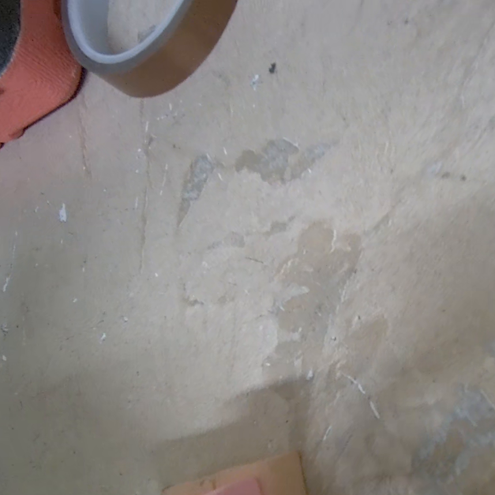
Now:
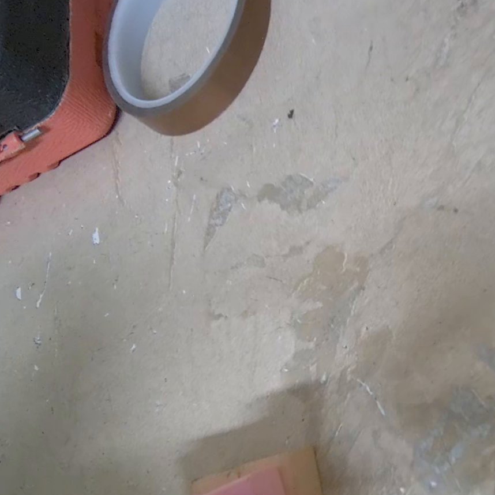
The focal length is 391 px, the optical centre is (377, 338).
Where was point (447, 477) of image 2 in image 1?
[451, 491]
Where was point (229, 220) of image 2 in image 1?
[205, 193]
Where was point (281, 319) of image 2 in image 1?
[262, 307]
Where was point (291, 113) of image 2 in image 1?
[272, 68]
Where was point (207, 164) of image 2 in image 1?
[180, 129]
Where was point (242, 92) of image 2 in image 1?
[218, 45]
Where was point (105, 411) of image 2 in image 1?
[75, 406]
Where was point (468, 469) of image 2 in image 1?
[475, 482]
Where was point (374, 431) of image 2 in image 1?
[366, 435]
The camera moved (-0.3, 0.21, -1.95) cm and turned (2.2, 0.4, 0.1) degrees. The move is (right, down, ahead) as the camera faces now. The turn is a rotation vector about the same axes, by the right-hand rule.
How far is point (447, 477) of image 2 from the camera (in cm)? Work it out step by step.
Same point in image 1: (451, 491)
Lens distortion: small, but non-square pixels can throw off triangulation
Depth ≈ 13.0 cm
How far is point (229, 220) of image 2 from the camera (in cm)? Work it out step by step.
Same point in image 1: (205, 193)
Lens distortion: small, but non-square pixels can throw off triangulation
Depth ≈ 17.6 cm
